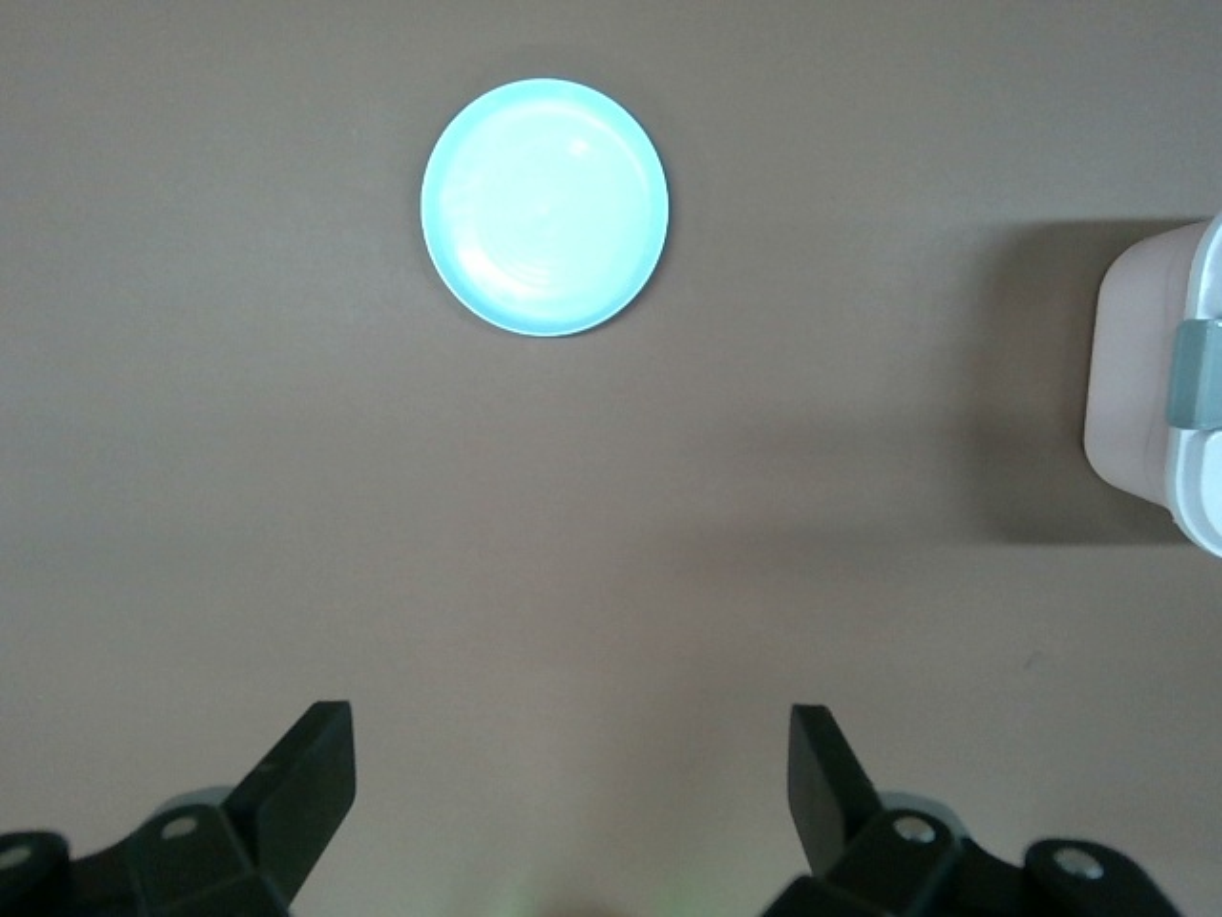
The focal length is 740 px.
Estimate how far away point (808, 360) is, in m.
0.585
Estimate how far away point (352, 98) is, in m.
0.555
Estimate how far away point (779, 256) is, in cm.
57.2
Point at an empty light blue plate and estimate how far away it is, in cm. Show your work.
Position in the image: (547, 207)
Edges: (545, 79), (545, 337)
Size in the image = 337 - 79 = 258 px
Real size: about 18.7 cm
Distance from the camera = focal length * real size / size in the image = 740 * 18.7 / 258 = 53.6 cm
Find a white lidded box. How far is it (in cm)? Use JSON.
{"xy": [1148, 383], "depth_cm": 49.5}
